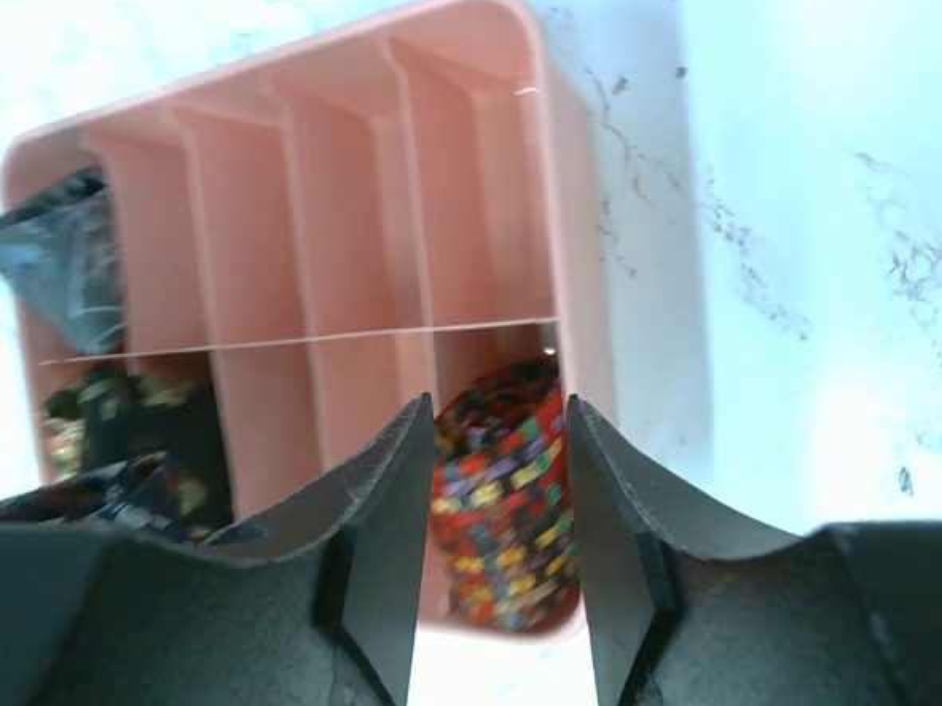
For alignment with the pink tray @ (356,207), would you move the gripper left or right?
left
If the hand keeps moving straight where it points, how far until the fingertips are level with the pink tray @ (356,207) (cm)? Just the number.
16.2
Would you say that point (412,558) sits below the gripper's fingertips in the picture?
yes
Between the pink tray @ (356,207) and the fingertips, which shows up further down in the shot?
the fingertips
